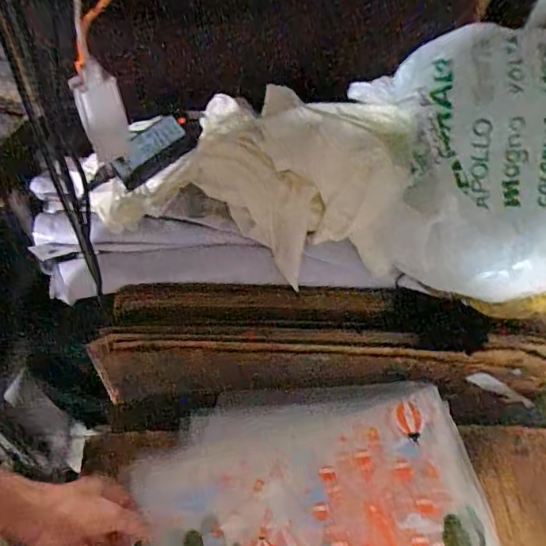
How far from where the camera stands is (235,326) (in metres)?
0.657

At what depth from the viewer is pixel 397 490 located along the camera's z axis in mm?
587

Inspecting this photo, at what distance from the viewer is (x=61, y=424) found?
1.305 metres

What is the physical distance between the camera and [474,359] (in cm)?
67.6

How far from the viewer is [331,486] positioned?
0.584 metres

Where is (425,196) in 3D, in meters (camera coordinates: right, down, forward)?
(0.175, -0.085, 0.622)

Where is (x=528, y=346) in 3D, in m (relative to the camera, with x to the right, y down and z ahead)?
(0.328, 0.100, 0.687)

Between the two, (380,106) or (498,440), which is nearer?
(498,440)

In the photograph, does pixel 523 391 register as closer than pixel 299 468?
No

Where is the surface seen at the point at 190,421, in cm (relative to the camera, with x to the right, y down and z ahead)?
(-10.9, 19.6, 62.8)

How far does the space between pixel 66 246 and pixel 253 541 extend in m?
0.456

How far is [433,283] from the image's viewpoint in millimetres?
620

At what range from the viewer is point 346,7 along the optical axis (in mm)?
606

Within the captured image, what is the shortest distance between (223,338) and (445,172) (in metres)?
0.336

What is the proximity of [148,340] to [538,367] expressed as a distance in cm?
51.3

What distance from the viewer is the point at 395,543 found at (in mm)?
553

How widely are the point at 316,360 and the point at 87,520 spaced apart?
342 mm

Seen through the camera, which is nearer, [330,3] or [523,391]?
[330,3]

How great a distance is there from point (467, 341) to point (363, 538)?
286 millimetres

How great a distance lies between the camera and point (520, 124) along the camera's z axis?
0.606 m

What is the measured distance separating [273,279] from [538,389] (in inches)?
15.42
